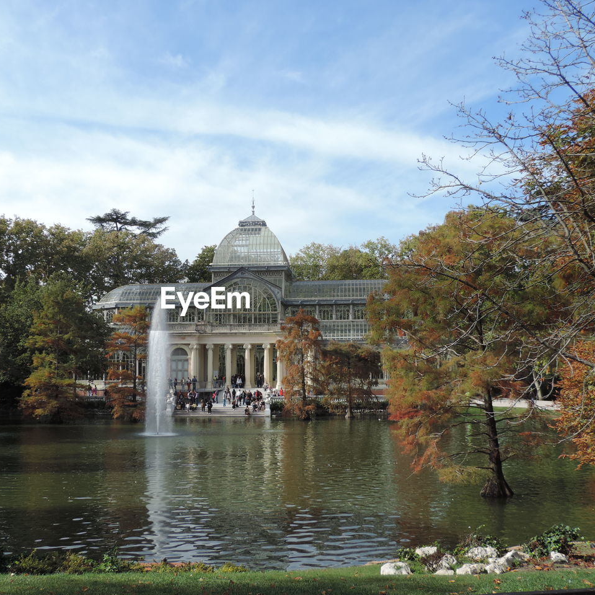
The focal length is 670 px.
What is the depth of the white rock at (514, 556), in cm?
996.9
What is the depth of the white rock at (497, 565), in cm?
956.2
